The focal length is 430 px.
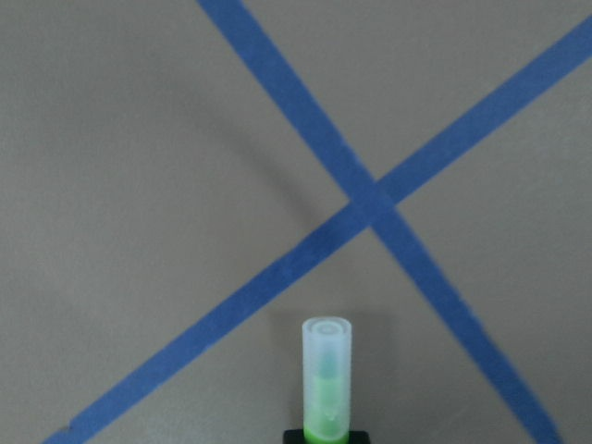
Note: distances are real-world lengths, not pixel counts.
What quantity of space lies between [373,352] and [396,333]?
1.1 centimetres

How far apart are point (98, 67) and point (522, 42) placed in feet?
0.41

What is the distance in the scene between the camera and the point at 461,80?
0.425ft

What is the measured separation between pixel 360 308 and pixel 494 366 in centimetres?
5.5

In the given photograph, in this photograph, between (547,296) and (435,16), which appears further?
(547,296)

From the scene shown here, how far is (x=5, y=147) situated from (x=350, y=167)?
0.353ft

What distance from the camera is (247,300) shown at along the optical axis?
0.15 m

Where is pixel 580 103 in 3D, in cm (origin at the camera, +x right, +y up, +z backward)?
(8.8, 3.7, -13.2)

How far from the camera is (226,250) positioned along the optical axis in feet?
0.47

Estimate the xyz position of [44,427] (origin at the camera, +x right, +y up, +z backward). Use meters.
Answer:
(-0.093, -0.076, -0.158)

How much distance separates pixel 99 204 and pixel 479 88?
4.89 inches

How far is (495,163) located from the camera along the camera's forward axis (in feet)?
0.45

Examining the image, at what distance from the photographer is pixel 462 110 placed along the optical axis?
13.2 centimetres

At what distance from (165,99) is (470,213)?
103 mm

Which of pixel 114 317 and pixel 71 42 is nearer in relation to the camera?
pixel 71 42

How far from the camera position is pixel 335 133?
133 mm

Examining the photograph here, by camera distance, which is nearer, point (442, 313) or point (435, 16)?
point (435, 16)

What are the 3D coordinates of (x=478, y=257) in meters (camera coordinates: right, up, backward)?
(0.061, -0.011, -0.144)

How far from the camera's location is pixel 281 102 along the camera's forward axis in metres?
0.13

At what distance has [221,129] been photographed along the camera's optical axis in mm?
132

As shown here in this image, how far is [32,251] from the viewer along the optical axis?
5.55 inches
